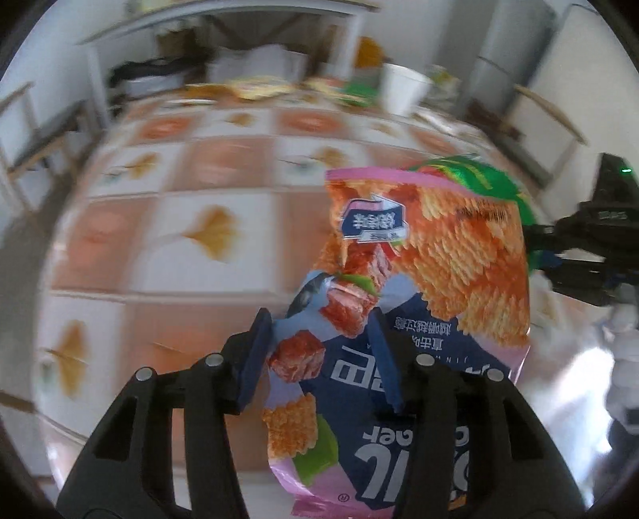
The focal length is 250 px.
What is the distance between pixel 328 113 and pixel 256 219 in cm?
23.9

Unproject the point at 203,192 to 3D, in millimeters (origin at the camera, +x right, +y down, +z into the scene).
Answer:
(-98, -51, 183)

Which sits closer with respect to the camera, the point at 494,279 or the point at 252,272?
the point at 494,279

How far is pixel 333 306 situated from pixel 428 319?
0.045 m

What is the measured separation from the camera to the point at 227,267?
0.147m

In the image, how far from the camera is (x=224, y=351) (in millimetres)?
78

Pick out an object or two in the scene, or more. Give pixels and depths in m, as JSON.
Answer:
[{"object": "pink chip bag", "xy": [427, 255], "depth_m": 0.118}]

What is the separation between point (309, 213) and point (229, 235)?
0.063 meters

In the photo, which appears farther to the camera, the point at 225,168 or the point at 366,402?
the point at 225,168

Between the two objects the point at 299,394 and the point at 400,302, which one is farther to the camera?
the point at 400,302

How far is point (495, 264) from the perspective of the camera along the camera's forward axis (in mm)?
110

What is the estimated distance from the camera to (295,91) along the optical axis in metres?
0.367

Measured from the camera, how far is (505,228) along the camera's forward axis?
116 millimetres

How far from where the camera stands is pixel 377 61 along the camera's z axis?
4.233 ft

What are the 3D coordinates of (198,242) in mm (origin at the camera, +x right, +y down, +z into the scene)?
(-84, -8, 154)

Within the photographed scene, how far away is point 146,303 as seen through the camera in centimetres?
12.0

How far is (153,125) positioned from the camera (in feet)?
0.825

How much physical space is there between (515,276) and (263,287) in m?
0.149
